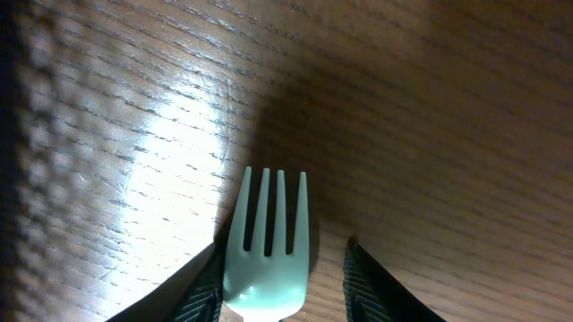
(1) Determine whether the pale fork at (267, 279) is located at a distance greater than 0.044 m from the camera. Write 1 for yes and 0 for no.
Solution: 1
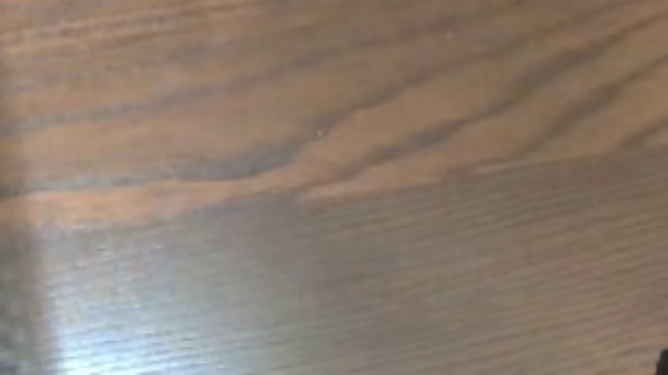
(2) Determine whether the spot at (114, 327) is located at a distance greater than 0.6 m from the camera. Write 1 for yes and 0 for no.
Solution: 0
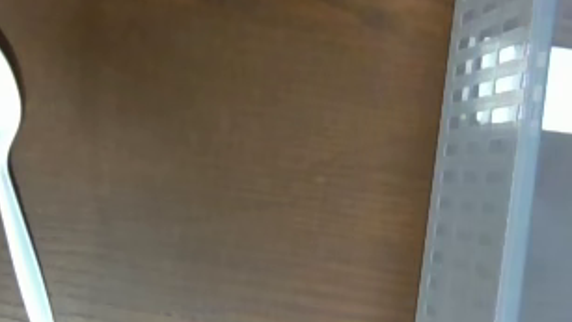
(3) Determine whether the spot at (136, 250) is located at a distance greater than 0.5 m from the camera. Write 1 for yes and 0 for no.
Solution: 0
